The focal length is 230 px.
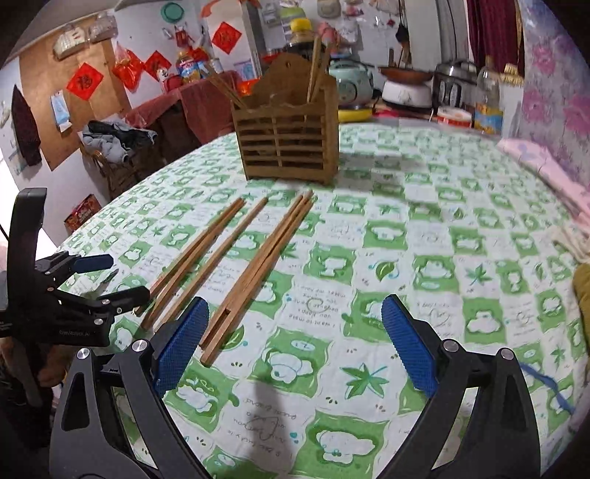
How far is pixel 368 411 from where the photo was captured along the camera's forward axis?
0.317ft

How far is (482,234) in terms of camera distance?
191 millimetres

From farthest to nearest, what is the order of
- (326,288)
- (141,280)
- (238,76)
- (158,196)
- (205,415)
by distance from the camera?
(238,76)
(158,196)
(141,280)
(326,288)
(205,415)

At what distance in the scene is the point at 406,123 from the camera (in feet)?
1.957

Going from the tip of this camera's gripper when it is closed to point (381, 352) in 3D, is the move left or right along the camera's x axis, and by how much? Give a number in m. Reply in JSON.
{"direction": "right", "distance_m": 0.055}

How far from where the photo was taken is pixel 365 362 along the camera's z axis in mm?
123

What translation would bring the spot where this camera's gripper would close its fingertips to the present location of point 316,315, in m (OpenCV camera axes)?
(0.014, 0.021, 0.028)

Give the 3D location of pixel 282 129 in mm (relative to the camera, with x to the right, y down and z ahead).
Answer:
(-18, -146, 289)

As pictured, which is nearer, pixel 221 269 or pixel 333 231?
pixel 221 269

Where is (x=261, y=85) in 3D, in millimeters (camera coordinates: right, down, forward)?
(-55, -243, 306)

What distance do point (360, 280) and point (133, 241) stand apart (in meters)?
0.293

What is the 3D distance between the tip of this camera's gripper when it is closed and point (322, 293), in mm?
49

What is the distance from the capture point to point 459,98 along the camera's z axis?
0.592 metres

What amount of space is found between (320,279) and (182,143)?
2573mm

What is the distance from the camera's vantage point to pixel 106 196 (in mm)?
1670

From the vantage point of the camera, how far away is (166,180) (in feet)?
1.429

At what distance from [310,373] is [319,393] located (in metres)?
0.016

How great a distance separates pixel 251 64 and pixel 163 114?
1.118 metres

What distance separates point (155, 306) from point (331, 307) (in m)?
0.153

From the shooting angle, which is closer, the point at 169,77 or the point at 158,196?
the point at 158,196

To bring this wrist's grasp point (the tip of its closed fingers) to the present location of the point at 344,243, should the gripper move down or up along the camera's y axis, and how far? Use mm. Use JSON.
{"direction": "up", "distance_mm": 29}

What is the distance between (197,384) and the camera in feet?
0.387

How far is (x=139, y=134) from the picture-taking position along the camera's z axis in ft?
4.584

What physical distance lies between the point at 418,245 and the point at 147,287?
0.897ft

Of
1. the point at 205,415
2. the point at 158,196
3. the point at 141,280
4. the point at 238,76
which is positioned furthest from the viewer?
the point at 238,76

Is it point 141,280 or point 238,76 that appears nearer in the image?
point 141,280

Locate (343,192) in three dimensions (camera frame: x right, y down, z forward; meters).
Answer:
(0.064, -0.058, 0.292)
